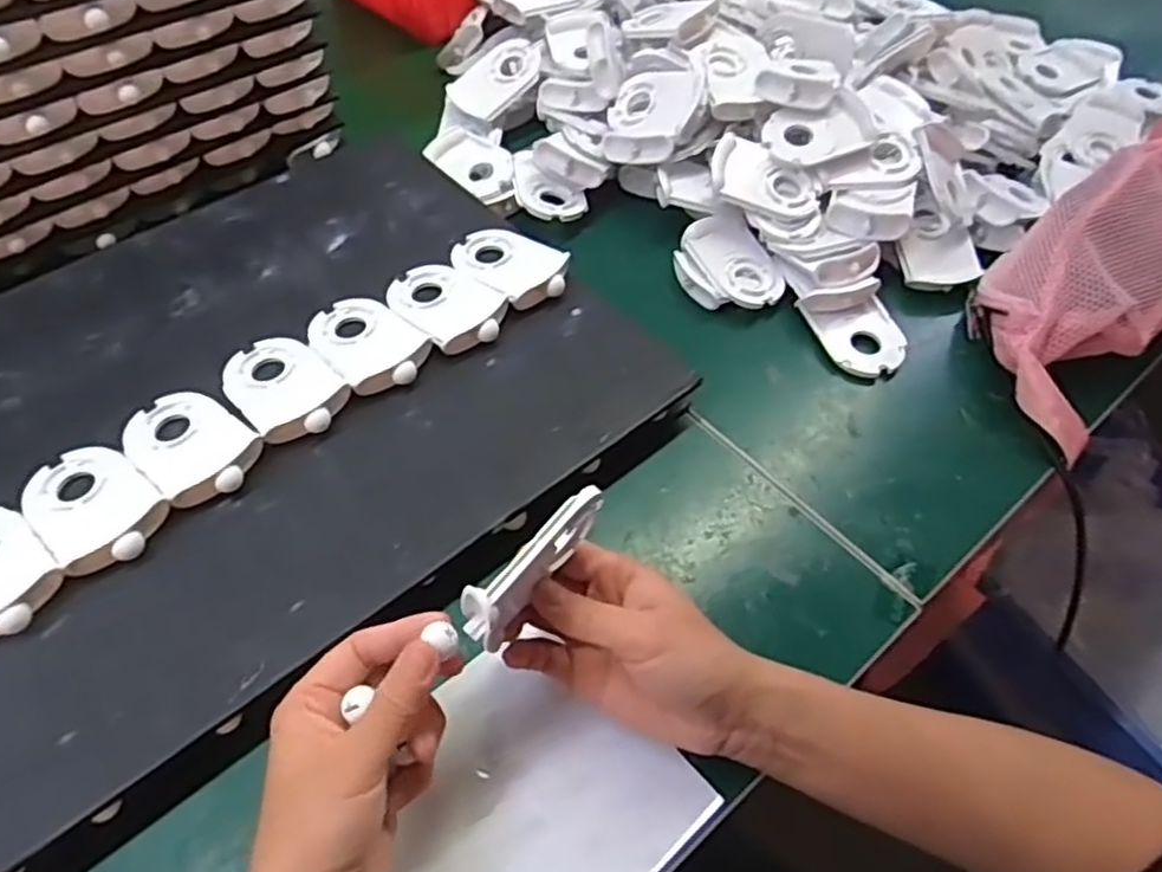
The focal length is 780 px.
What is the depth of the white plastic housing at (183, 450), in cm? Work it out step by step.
Endpoints: (153, 403), (236, 490)
True size: about 7.1 cm
Apparent size = sqrt((236 - 153)^2 + (490 - 403)^2) = 120 px
Depth = focal length * true size / apparent size = 780 * 7.1 / 120 = 46.1 cm
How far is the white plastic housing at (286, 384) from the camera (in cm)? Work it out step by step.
Endpoints: (249, 348), (323, 431)
True size: about 7.0 cm
Apparent size = sqrt((323 - 249)^2 + (431 - 348)^2) = 111 px
Depth = focal length * true size / apparent size = 780 * 7.0 / 111 = 49.2 cm
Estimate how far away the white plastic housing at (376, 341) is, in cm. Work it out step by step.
Endpoints: (333, 305), (409, 384)
True size: about 7.0 cm
Apparent size = sqrt((409 - 333)^2 + (384 - 305)^2) = 110 px
Depth = focal length * true size / apparent size = 780 * 7.0 / 110 = 49.6 cm
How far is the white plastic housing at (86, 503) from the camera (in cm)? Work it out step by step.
Endpoints: (61, 454), (137, 557)
True size: about 7.1 cm
Apparent size = sqrt((137 - 61)^2 + (557 - 454)^2) = 128 px
Depth = focal length * true size / apparent size = 780 * 7.1 / 128 = 43.3 cm
